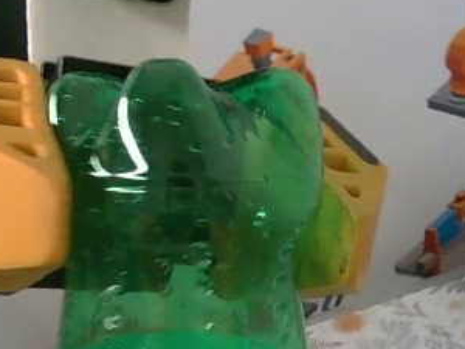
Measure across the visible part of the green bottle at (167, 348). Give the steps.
Physical size ~ 5.2 cm
Edge pixels: (58, 348), (306, 348)
Size in pixels = 306 - 58 = 248 px
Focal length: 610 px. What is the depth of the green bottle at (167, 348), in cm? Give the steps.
Distance = focal length * physical size / size in pixels = 610 * 5.2 / 248 = 12.8 cm
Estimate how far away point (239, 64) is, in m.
0.692
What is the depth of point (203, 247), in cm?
11.4
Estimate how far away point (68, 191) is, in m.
0.109
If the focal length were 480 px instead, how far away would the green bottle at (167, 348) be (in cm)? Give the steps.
Distance = focal length * physical size / size in pixels = 480 * 5.2 / 248 = 10.1 cm
